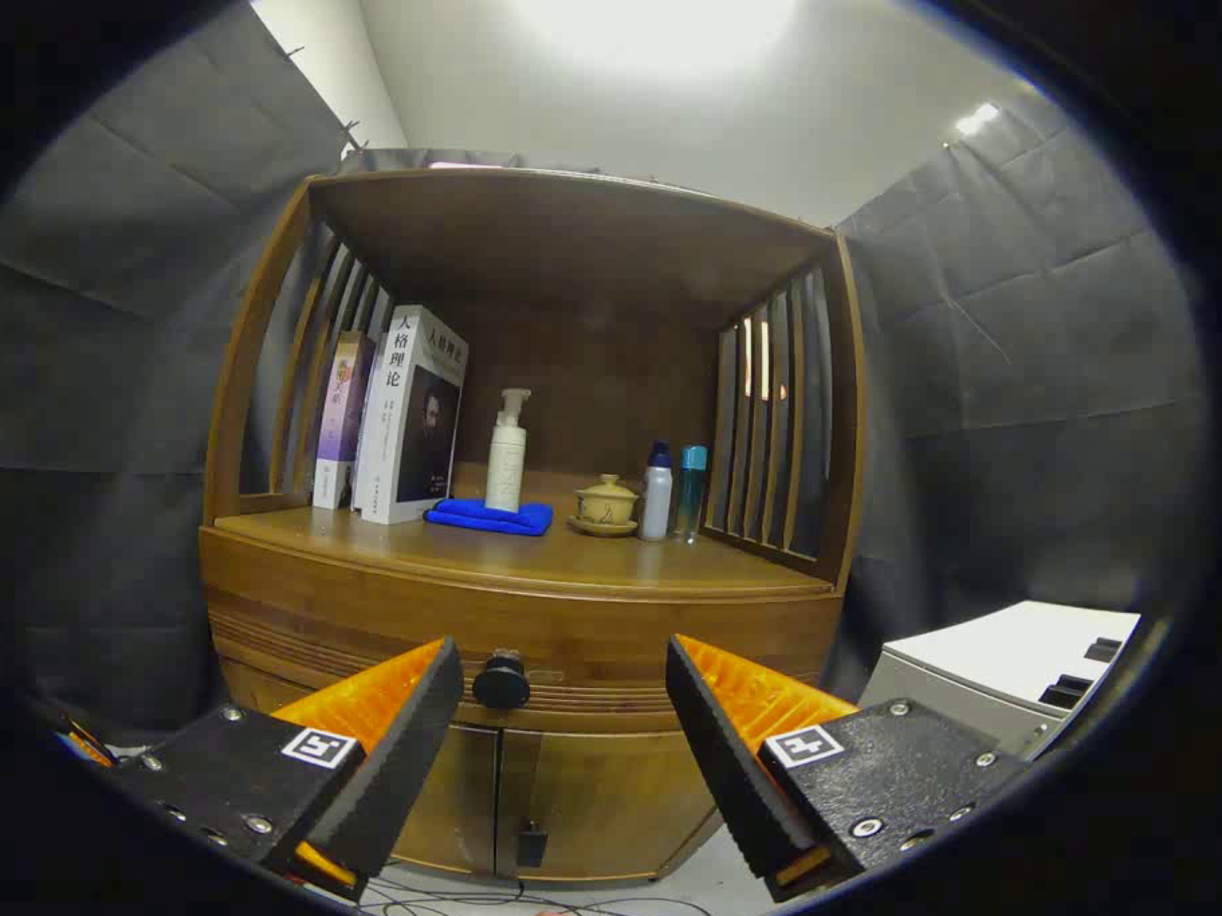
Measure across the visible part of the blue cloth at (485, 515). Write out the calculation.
Physical size ≈ 14.2 cm
Endpoints: (427, 512), (550, 520)
Apparent size = √((550 - 427)² + (520 - 512)²) = 123 px
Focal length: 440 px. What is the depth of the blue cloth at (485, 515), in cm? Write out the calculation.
Depth = focal length · physical size / apparent size = 440 · 14.2 / 123 = 50.8 cm
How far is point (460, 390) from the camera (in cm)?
58.7
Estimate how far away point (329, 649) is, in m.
0.26
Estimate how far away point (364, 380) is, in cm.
48.7
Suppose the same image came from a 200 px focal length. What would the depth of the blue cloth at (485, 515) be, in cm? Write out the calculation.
Depth = focal length · physical size / apparent size = 200 · 14.2 / 123 = 23.1 cm
